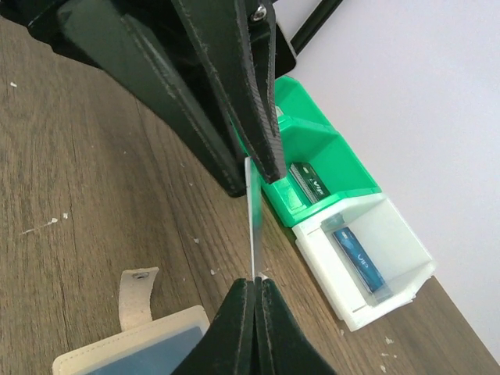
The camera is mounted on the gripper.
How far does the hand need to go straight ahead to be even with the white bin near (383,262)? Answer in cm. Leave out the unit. 28.5
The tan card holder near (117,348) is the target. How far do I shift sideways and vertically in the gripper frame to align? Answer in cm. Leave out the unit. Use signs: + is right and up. [-8.3, -9.8]
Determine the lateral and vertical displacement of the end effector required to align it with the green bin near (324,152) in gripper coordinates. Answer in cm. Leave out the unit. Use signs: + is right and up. [11.8, -8.9]
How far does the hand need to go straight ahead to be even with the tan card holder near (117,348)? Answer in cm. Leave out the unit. 5.4
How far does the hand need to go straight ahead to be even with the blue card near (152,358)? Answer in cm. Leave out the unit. 5.7
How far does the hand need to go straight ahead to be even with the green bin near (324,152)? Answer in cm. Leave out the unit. 40.8
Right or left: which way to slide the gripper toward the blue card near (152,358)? left
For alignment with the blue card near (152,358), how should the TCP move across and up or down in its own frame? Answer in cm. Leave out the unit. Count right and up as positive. [-6.4, -11.0]
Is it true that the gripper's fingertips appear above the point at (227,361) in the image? yes
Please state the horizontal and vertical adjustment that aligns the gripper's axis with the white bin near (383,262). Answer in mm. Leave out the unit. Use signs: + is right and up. [191, -214]
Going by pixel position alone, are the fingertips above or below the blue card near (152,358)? above
